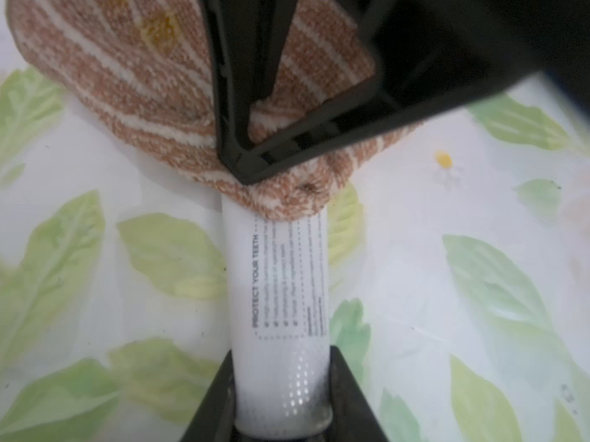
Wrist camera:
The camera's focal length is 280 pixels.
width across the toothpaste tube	3.1 centimetres
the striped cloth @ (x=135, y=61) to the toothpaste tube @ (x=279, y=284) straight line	8.8 centimetres
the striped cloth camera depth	10.0 centimetres
